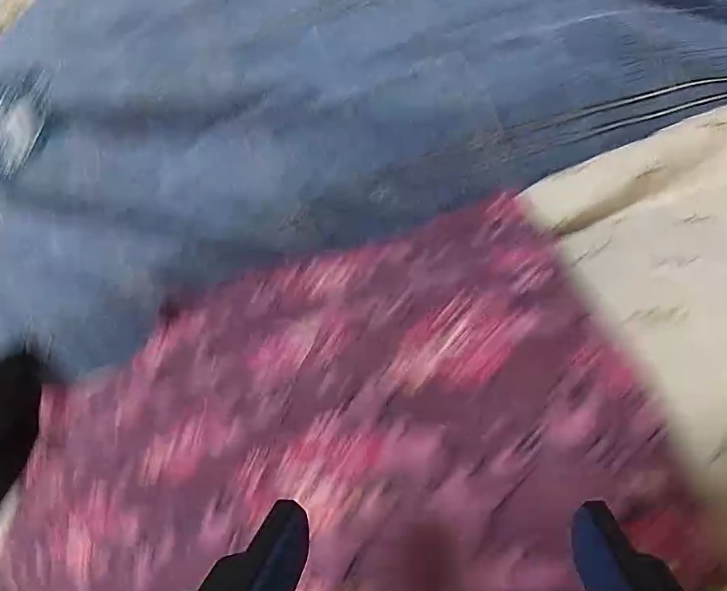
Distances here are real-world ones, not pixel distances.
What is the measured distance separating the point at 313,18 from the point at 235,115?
87 millimetres

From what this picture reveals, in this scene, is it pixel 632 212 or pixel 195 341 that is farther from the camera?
pixel 195 341

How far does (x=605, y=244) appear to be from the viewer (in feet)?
0.847

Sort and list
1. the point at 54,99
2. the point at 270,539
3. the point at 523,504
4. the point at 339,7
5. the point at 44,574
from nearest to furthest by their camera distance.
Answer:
the point at 270,539
the point at 523,504
the point at 44,574
the point at 339,7
the point at 54,99

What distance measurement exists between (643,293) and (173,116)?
33.9 centimetres

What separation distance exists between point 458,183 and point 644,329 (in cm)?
16.7

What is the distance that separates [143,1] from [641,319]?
0.424 m

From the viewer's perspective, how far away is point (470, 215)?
315mm

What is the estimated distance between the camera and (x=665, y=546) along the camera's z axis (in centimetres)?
11.1

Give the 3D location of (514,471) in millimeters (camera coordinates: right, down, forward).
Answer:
(51, 59, 154)

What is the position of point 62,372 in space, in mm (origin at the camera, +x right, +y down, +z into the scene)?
(-299, 61, 416)

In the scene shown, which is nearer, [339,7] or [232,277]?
[339,7]

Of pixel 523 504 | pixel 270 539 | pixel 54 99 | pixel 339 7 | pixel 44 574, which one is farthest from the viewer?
pixel 54 99

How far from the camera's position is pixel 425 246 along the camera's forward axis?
0.310 metres

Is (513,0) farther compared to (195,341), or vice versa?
(195,341)

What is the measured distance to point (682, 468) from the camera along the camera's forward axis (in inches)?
5.03

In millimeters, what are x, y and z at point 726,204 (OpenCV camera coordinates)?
(213, -65, 235)

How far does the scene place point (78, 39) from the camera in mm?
343

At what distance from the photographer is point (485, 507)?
149 mm

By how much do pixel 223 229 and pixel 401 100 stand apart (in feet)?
0.515

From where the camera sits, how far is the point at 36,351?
0.416m

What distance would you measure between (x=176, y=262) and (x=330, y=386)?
19.8cm

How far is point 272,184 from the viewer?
34.4cm
